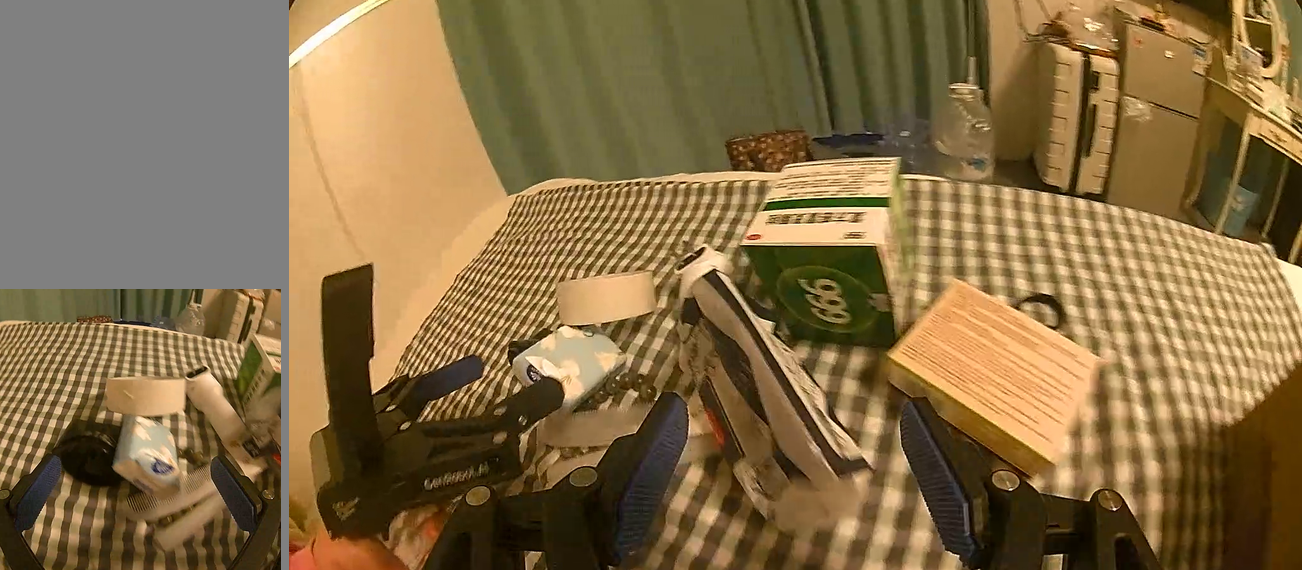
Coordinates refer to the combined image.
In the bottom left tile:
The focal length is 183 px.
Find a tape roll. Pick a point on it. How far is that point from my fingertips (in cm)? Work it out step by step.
Where the fingertips would meet: pixel (135, 451), depth ≈ 13.1 cm
Tape roll: pixel (145, 395), depth ≈ 14.6 cm
Forward = object depth − fingertip depth = 14.6 − 13.1 = 1.5 cm
Right of the fingertips ≈ 0.8 cm
Down from the fingertips ≈ -4.2 cm
Distance = √(forward² + right² + down²) = √(1.5² + 0.8² + (-4.2)²) = 4.5 cm
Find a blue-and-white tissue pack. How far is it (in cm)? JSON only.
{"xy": [145, 453], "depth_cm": 11.2}
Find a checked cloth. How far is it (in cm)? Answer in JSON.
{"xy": [24, 385], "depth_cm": 23.3}
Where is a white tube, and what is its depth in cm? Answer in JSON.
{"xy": [213, 402], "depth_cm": 19.2}
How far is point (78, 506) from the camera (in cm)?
13.4
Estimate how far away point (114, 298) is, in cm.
164.8
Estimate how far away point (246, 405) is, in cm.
21.6
